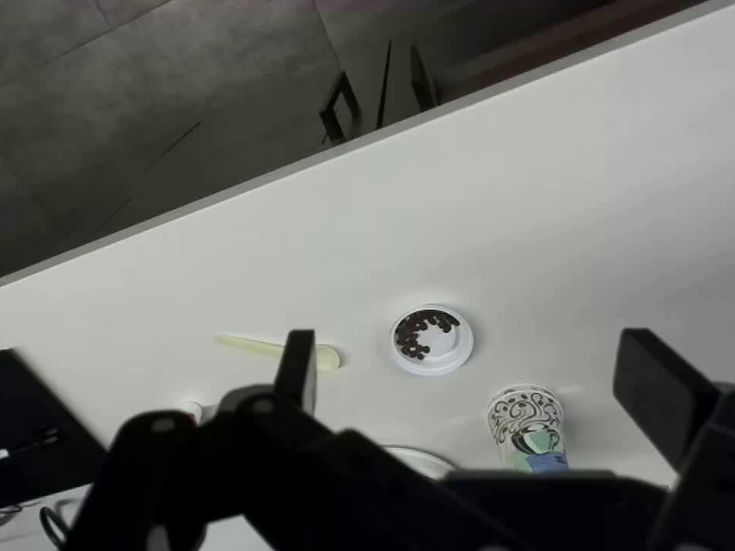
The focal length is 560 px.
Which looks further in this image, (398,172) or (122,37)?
(122,37)

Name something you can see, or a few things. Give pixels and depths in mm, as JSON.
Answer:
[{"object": "links", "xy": [726, 482], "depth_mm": 86}]

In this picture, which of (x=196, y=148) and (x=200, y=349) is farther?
(x=196, y=148)

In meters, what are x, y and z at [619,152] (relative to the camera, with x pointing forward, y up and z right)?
(0.515, 0.112, 0.229)

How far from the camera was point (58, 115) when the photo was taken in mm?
1869

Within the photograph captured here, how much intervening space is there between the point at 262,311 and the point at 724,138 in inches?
18.88

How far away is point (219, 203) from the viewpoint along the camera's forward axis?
0.568 meters

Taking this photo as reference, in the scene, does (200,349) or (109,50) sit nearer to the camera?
(200,349)

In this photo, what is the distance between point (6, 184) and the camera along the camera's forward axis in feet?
6.563

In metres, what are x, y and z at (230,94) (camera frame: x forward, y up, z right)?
(1.797, 0.580, -0.440)

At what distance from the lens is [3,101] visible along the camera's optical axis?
1857mm

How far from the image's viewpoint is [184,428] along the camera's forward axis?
0.107 m

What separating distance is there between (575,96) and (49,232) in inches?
82.16

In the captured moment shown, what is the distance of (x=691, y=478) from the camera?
0.286 ft

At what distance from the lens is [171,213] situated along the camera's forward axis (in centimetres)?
59.9

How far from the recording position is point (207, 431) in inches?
4.54

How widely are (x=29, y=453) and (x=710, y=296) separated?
34.65 inches
